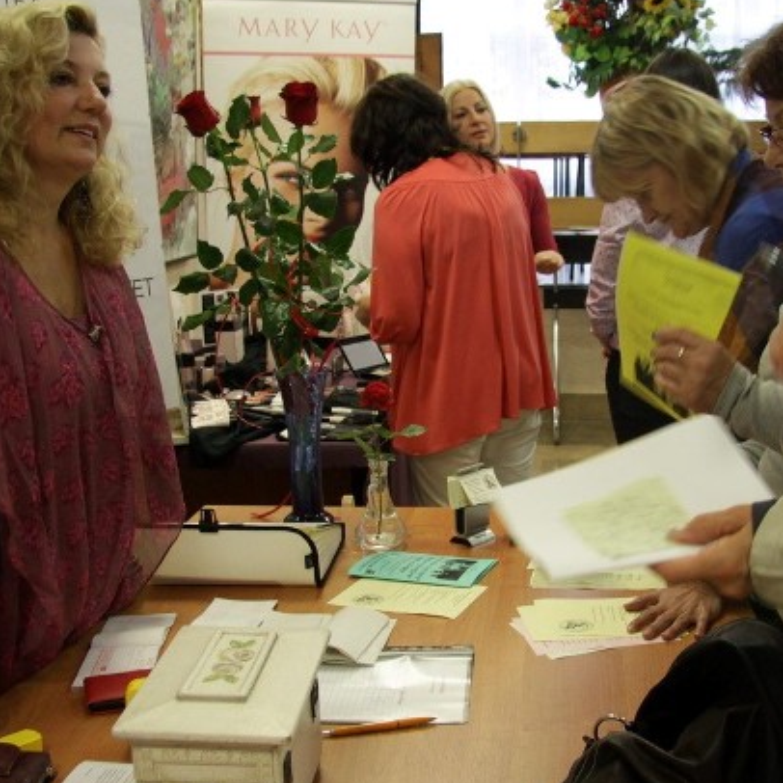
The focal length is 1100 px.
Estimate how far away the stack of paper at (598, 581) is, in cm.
186.9
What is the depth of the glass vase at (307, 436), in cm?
216.8
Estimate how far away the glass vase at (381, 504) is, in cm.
209.2
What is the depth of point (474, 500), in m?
2.13
